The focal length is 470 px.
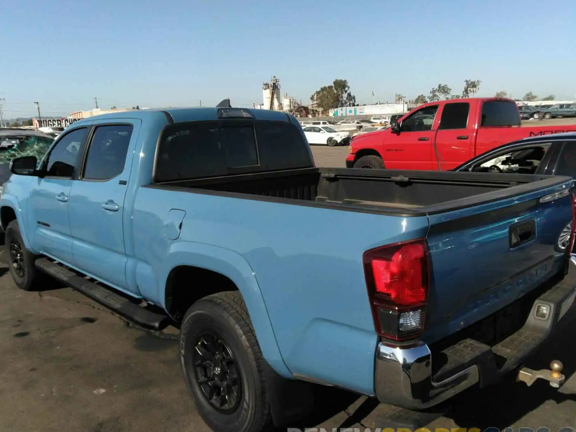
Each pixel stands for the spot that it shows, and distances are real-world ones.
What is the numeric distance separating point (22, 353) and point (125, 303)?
120cm

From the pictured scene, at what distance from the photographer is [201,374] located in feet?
9.84

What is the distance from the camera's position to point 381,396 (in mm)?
2017

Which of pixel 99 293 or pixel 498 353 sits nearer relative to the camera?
pixel 498 353

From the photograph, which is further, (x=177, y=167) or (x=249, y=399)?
(x=177, y=167)

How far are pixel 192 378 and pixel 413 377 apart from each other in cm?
163

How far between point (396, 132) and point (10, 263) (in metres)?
7.07

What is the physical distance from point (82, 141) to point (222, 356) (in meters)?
2.58

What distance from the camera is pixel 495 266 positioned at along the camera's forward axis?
237cm

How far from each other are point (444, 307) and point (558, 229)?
1263 mm

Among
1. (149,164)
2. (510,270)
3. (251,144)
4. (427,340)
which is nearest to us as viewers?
(427,340)

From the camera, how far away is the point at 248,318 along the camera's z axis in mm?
2608

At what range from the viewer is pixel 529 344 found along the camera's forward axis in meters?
2.58

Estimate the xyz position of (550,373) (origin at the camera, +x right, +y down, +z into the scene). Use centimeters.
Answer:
(139, 83, 249)

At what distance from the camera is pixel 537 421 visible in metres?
2.94

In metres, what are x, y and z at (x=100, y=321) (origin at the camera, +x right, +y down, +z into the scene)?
(-1.88, 1.06, 4.79)

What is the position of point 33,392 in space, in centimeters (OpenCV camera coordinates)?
(-185, 129, 349)

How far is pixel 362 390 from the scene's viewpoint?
6.86 ft

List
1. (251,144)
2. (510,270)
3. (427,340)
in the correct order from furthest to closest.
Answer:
1. (251,144)
2. (510,270)
3. (427,340)

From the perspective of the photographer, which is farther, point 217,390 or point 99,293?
point 99,293

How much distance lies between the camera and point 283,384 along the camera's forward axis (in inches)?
98.3

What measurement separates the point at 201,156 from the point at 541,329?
267 centimetres

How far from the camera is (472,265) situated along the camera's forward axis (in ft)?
7.26
